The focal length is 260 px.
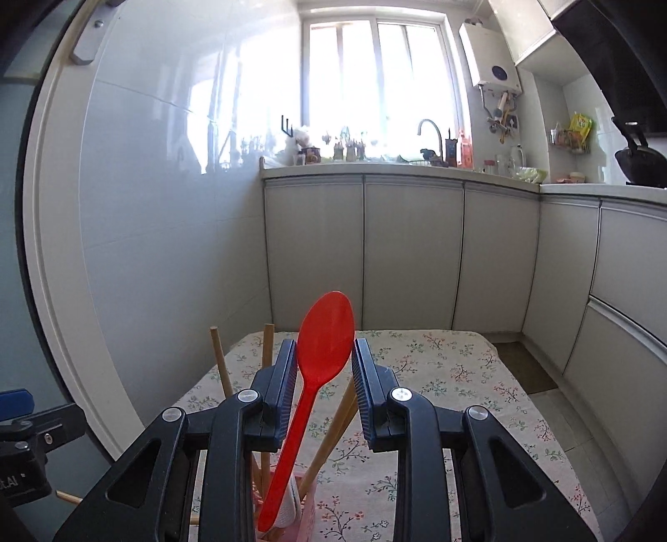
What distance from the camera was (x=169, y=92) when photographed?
1.228 ft

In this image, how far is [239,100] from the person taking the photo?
68.2 centimetres

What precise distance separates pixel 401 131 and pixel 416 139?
1.137 ft

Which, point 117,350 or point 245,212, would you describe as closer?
point 117,350

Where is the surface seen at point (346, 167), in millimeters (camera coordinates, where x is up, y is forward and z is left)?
(430, 895, -76)

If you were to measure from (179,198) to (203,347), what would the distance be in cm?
38.9

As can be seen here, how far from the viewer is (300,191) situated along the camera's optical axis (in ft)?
3.15

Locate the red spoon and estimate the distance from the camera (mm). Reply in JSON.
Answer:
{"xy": [325, 338], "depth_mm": 114}

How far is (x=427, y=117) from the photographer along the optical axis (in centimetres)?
134.3

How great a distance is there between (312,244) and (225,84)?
0.69 m

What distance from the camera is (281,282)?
3.561 ft

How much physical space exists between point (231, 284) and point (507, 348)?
49.02 inches

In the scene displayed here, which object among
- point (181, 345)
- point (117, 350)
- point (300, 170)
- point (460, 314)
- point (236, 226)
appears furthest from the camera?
point (460, 314)

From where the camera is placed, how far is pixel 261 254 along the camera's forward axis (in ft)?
3.32

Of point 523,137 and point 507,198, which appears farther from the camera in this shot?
point 523,137

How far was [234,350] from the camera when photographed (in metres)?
0.52

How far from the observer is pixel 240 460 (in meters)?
0.05

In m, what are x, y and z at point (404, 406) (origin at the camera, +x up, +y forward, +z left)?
(-0.038, 0.069, -0.024)
